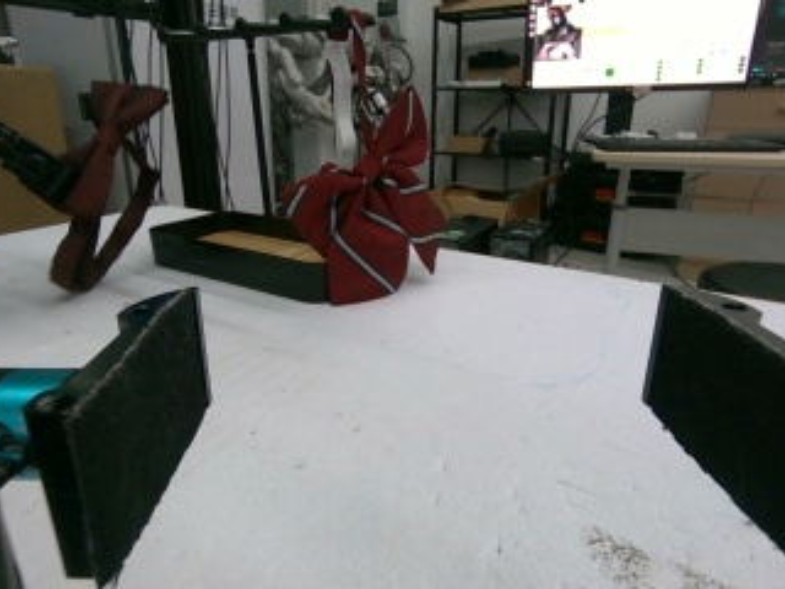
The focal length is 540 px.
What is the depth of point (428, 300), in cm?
37.8
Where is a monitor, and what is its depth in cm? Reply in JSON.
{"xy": [602, 42], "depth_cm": 152.1}
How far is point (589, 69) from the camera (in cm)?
155.9
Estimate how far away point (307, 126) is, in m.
3.088
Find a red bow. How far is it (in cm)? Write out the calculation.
Position in the image: (126, 104)
Edge pixels: (100, 278), (118, 85)
Size in pixels = sqrt((118 - 100)^2 + (278 - 85)^2) = 194 px
True size: about 13.8 cm
Distance from the camera = focal length * true size / size in pixels = 540 * 13.8 / 194 = 38.4 cm
